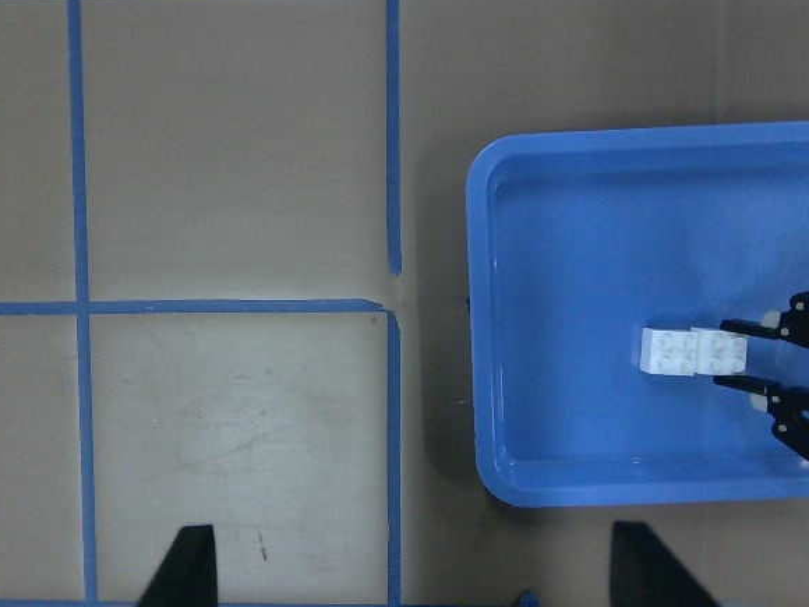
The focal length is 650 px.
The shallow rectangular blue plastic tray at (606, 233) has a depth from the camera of 48 centimetres.
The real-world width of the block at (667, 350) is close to 4 centimetres.
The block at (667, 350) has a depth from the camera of 47 centimetres.
